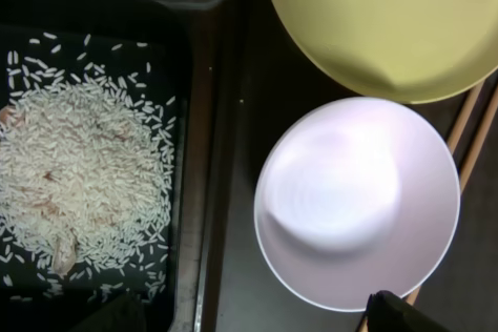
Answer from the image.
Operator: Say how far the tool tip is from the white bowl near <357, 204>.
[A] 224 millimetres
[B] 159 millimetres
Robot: B
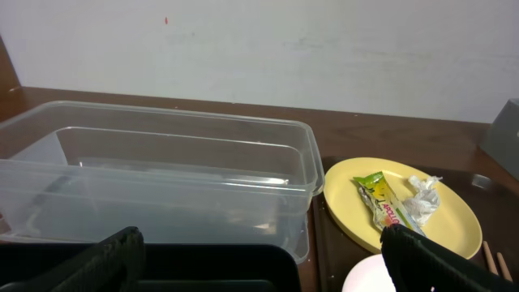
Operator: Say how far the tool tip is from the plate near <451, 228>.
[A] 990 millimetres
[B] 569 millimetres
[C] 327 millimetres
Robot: C
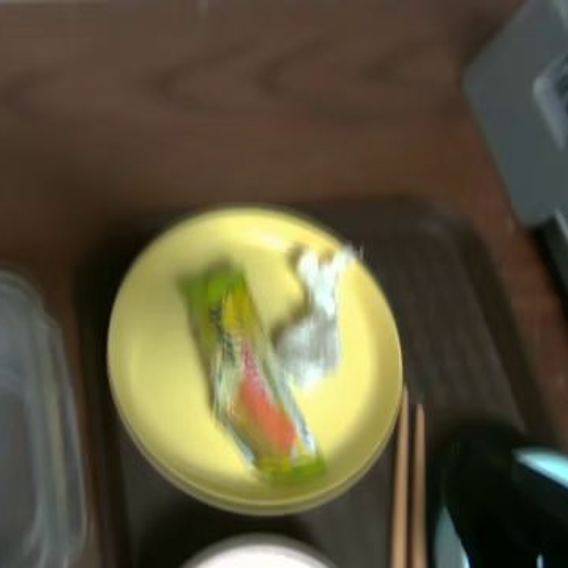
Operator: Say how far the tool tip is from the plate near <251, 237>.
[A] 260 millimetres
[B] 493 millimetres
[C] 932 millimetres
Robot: A
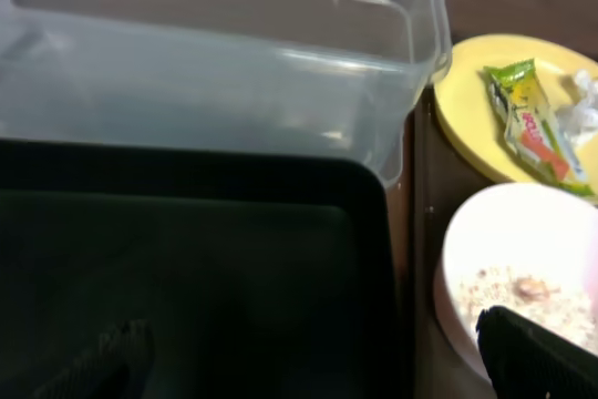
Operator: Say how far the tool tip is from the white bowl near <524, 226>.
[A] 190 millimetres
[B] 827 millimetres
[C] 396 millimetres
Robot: A
